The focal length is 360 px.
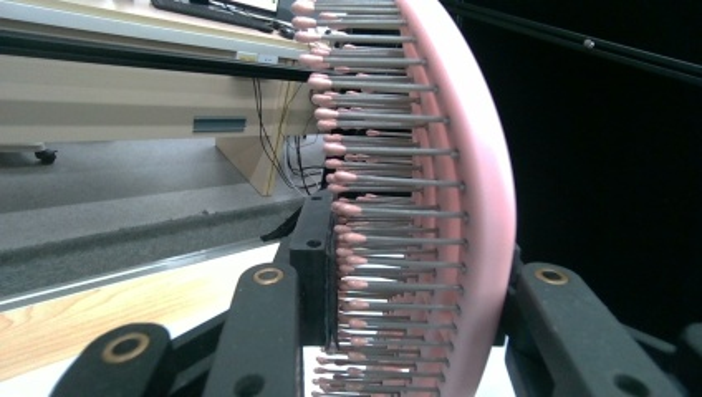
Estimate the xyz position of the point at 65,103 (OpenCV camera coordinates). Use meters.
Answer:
(-0.876, -0.293, 1.092)

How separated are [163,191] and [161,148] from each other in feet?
1.369

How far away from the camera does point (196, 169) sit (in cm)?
183.1

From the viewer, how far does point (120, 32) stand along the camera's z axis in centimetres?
103.9

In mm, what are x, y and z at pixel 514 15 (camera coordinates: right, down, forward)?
(495, -558, 1085)

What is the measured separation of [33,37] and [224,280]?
690 millimetres

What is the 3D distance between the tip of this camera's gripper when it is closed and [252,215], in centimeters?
160.2

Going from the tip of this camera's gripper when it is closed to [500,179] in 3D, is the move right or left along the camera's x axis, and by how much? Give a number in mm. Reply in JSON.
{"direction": "right", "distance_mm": 20}

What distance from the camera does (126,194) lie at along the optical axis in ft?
4.971

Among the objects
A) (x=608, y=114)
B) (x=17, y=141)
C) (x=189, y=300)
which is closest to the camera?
(x=189, y=300)

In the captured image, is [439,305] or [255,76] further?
[255,76]

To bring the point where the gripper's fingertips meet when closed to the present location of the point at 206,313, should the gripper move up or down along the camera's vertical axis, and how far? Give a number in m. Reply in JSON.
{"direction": "down", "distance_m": 0.120}

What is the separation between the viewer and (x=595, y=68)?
0.955 m

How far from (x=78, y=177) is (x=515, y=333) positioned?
1.870m

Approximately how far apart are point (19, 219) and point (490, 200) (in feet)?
5.477

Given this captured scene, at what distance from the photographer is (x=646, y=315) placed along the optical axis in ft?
3.092

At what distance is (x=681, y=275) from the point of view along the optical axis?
87.5 cm

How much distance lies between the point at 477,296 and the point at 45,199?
1.750 meters

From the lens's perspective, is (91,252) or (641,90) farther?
(91,252)

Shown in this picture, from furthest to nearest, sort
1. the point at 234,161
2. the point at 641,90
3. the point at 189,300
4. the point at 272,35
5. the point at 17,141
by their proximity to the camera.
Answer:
the point at 234,161 > the point at 272,35 > the point at 17,141 > the point at 641,90 > the point at 189,300

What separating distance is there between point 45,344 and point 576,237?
1198 millimetres

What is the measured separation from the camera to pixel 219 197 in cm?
168.4

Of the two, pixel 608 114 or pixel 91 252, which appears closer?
pixel 608 114

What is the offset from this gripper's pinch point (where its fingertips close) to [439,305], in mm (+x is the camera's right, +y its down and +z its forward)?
(10, 16, -33)

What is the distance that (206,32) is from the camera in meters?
1.198

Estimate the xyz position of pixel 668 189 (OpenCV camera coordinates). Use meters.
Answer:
(0.777, -0.023, 0.875)

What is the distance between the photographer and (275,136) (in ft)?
5.432
